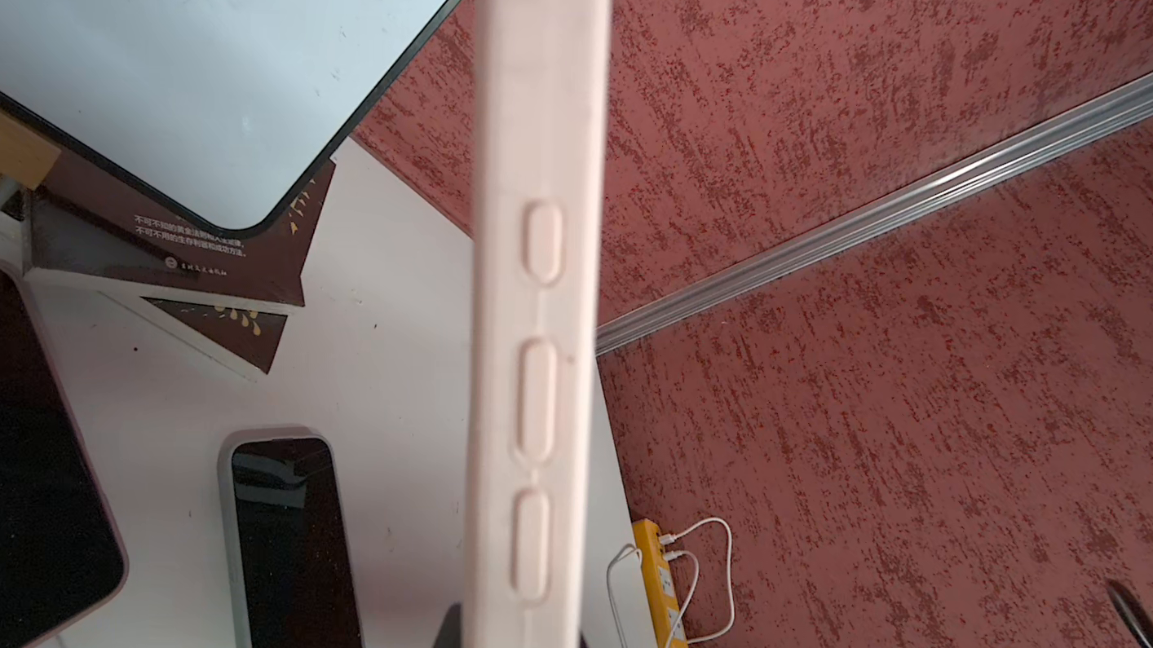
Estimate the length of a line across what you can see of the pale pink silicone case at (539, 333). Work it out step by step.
True size: about 1.1 cm
Edges: (473, 332), (593, 335)
Apparent size = sqrt((593 - 473)^2 + (335 - 332)^2) = 120 px
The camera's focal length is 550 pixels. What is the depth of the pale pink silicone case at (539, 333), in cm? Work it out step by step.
Depth = focal length * true size / apparent size = 550 * 1.1 / 120 = 5.0 cm
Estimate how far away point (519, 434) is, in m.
0.052
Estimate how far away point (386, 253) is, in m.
0.518
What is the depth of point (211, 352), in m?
0.322
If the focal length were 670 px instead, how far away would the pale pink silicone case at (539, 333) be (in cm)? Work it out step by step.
Depth = focal length * true size / apparent size = 670 * 1.1 / 120 = 6.1 cm
